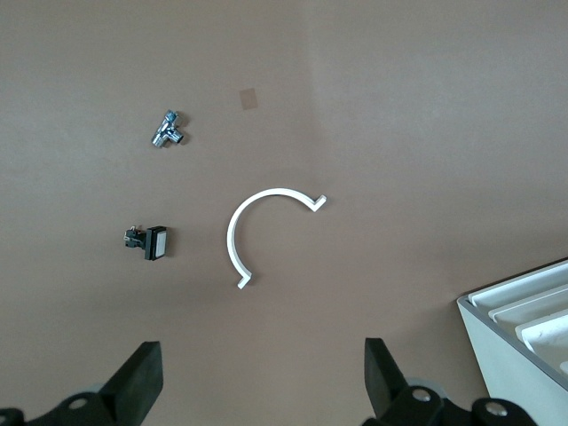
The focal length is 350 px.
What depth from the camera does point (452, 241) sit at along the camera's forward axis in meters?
0.557

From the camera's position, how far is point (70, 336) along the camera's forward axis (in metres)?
0.597

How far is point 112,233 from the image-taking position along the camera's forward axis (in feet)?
1.863

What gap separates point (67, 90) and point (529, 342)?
2.434ft

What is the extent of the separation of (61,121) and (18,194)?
0.474 feet

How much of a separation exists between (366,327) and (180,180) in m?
0.394

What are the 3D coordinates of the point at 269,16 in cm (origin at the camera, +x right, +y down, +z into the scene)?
(-2.6, -30.2, 51.4)

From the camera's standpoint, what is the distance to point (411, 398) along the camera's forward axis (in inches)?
4.01

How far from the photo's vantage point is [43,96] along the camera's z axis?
53.7 centimetres

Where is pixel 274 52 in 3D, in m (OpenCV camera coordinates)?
(-0.018, -0.250, 0.521)

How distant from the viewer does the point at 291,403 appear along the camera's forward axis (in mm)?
607

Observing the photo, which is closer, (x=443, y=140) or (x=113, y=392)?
(x=113, y=392)

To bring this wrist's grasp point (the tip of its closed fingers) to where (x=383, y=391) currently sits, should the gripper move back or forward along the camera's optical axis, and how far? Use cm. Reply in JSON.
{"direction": "back", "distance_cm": 4.6}

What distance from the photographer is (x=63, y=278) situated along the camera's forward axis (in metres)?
0.581

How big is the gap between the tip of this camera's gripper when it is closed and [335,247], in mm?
409

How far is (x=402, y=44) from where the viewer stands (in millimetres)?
516

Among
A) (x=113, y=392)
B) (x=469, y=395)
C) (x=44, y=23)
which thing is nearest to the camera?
(x=113, y=392)

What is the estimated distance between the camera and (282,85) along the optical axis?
528 mm

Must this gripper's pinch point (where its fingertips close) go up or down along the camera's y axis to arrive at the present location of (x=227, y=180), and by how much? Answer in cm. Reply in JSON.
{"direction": "up", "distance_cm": 12.0}

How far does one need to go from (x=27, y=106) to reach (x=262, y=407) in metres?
0.636

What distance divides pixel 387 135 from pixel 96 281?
538 mm

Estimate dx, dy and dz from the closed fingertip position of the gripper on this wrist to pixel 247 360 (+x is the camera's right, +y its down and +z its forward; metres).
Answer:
(-0.058, 0.188, 0.432)

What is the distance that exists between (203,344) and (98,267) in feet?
0.725

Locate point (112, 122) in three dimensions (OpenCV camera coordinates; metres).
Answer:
(-0.276, -0.150, 0.541)

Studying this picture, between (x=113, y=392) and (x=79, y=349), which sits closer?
(x=113, y=392)

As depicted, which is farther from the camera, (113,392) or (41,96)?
(41,96)

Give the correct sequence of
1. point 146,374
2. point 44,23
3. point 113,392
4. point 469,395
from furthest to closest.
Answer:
1. point 469,395
2. point 44,23
3. point 146,374
4. point 113,392
